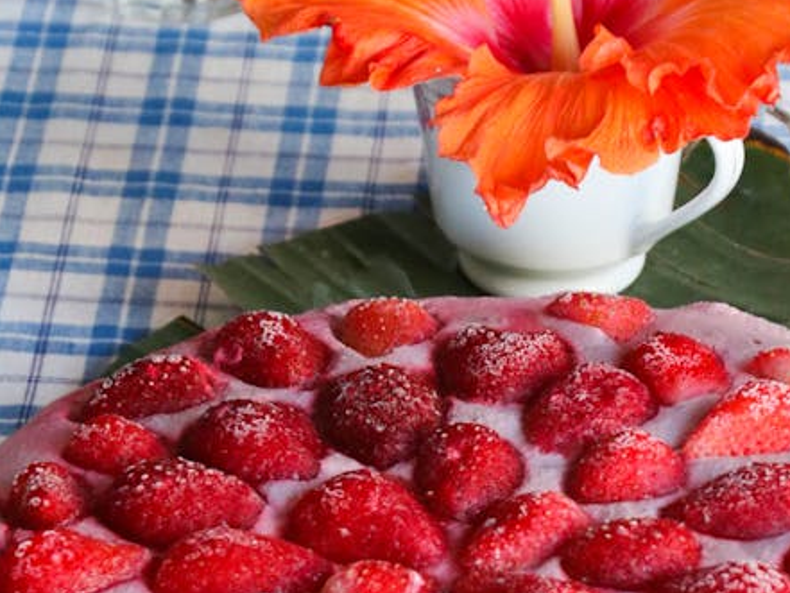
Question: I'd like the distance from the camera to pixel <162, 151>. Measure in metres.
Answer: Approx. 1.165 m.

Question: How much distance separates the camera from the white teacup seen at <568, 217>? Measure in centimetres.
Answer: Approx. 105.5 cm.

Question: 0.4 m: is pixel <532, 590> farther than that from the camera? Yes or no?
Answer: Yes.

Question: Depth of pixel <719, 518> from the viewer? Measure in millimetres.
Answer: Approx. 916 mm.

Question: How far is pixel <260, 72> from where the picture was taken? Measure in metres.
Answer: Approx. 1.195 m.

